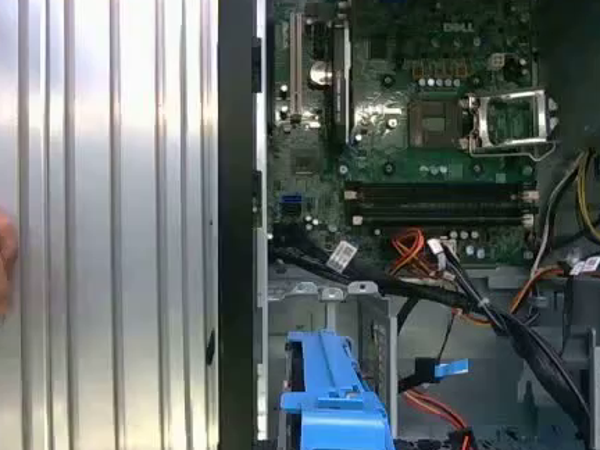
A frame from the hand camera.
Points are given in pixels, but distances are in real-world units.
As the crow flies, the point at (492, 256) to the point at (210, 436) is 28.7 cm.
The estimated depth of the point at (581, 229) from the camera is 47.5 cm.
The point at (210, 436) sits 46.8 cm from the camera.
